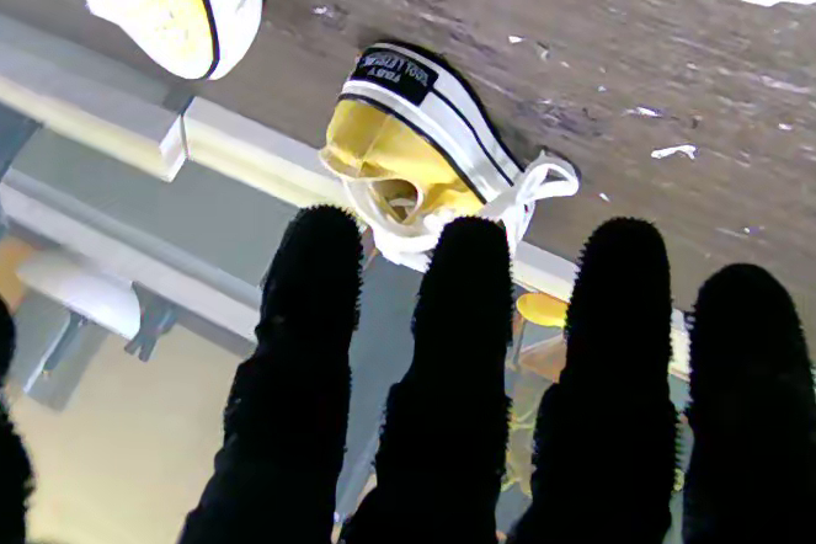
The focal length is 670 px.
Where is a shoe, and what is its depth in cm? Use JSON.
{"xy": [415, 153], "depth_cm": 32.9}
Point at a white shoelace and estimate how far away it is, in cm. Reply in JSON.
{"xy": [404, 239], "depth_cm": 36.7}
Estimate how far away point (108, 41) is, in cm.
66.4
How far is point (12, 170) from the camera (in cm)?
68.8
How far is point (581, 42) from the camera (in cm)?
25.1
